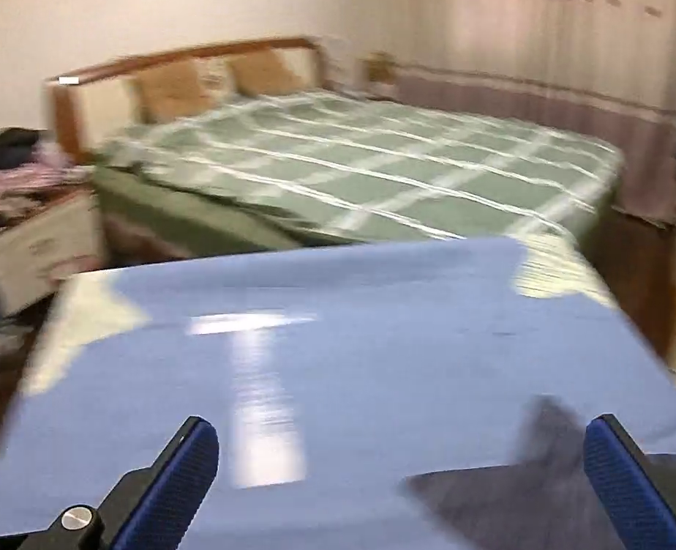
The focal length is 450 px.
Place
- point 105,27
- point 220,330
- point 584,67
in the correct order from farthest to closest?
point 584,67 > point 105,27 > point 220,330

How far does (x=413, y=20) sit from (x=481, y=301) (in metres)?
3.341

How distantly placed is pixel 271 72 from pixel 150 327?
255.6cm

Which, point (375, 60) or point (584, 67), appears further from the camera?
point (375, 60)

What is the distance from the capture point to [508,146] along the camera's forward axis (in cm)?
175.5

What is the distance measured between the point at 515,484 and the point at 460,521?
4.8 centimetres

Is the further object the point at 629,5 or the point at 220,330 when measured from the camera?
the point at 629,5

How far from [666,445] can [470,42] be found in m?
3.274

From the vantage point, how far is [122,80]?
2026mm

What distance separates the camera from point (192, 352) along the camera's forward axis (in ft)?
1.319

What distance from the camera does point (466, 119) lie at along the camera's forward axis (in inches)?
89.35

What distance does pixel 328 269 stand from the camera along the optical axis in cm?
48.9

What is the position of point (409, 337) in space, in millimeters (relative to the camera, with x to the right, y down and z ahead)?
(65, 57, 404)

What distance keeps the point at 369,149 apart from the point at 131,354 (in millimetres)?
1490

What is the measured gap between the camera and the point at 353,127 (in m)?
2.111

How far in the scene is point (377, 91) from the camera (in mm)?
3506

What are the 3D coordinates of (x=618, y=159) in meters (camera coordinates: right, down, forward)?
(1.286, -0.564, 1.754)

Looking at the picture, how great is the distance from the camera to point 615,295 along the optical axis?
189.0 cm

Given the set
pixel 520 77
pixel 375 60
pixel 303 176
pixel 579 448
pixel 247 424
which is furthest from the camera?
pixel 375 60

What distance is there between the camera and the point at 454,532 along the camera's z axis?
23.6cm

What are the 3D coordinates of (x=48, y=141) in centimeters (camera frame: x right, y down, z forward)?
(-145.0, -66.6, 182.5)

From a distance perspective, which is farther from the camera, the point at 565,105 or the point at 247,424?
the point at 565,105

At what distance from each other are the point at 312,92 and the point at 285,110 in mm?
414
